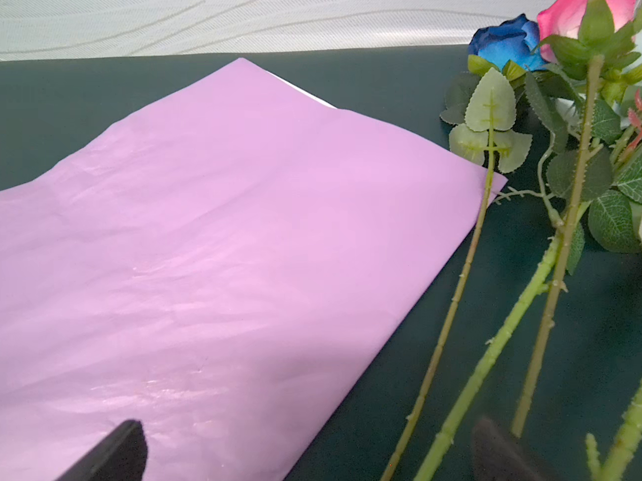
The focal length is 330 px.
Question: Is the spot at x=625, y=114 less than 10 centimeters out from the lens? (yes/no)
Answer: No.

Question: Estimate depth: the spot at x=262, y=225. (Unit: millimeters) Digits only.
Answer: 221

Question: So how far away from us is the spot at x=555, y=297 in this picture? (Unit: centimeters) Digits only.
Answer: 18.2

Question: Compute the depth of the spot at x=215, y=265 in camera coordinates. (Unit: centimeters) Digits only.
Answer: 20.1

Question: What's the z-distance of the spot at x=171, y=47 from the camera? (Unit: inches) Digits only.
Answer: 14.8

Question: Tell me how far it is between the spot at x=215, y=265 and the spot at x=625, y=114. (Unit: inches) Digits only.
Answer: 10.5

